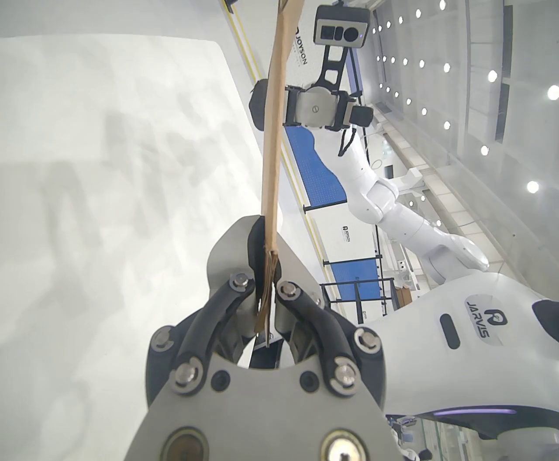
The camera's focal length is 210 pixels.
<question>Depth of the spot at pixel (306,12) from the viewer?
[A] 2.03 meters
[B] 1.06 meters</question>
<answer>[A]</answer>
<question>Straight-line distance, the spot at pixel (406,39) to the spot at pixel (468,151)?
[A] 0.73 meters
[B] 1.49 meters
[C] 6.34 meters
[D] 3.08 meters</question>
<answer>[D]</answer>
<question>Tell me whether the spot at pixel (436,31) is closer to the camera than the spot at pixel (406,39).
[A] Yes
[B] No</question>
<answer>[A]</answer>
<question>So how far is the spot at pixel (306,12) from the spot at pixel (319,368)?
[A] 0.71 meters
[B] 1.90 meters
[C] 1.16 meters
[D] 3.10 meters</question>
<answer>[D]</answer>
<question>Is the spot at pixel (319,368) more distant from the camera than 0.1 meters?
[A] Yes
[B] No</question>
<answer>[B]</answer>
<question>What's the depth to the spot at pixel (91,70)?
[A] 0.40 meters
[B] 0.23 meters</question>
<answer>[B]</answer>
<question>What's the camera's distance to the spot at pixel (468,151)?
[A] 1.11 meters
[B] 4.00 meters
[C] 2.11 meters
[D] 0.59 meters</question>
<answer>[B]</answer>
